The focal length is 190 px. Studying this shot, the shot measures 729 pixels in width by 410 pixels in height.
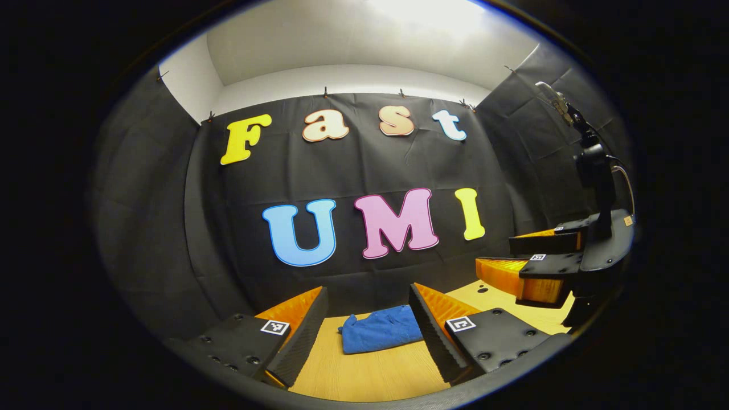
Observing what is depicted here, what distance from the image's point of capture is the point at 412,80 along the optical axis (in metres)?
0.875

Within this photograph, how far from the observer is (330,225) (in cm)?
76.2

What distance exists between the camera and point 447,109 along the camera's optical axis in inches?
33.74

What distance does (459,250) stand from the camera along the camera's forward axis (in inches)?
31.03

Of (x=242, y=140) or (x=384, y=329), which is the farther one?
(x=242, y=140)

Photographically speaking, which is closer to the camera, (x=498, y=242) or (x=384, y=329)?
(x=384, y=329)

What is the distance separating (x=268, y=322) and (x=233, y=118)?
1247 mm

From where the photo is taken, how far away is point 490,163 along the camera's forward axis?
0.843m

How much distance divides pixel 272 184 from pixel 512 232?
1364 millimetres

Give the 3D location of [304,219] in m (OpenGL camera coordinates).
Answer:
(-0.243, -0.051, -0.758)

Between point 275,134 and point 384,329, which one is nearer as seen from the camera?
point 384,329

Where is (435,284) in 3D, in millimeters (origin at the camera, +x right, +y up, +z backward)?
(365, -418, -767)

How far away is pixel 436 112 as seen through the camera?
0.848 m

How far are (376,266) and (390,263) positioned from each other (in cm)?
6.4

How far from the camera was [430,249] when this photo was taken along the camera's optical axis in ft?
2.558

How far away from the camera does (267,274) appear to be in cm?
72.5

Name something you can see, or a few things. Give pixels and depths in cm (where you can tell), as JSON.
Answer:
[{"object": "pale wooden tabletop", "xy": [370, 376]}, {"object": "blue soft-fabric garment", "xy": [380, 329], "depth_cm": 58.0}]

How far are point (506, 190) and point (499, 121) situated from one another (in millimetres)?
497
